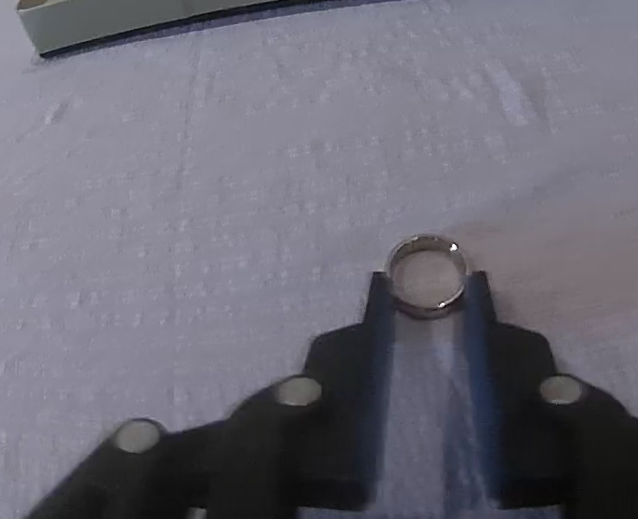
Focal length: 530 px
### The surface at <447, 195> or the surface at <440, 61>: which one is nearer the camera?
surface at <447, 195>

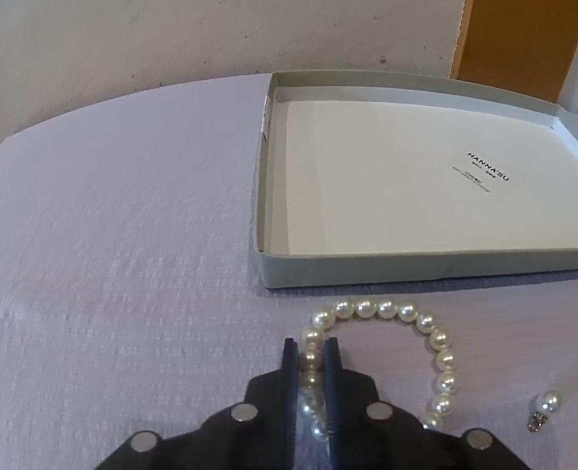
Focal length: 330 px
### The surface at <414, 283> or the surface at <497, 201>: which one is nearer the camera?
surface at <414, 283>

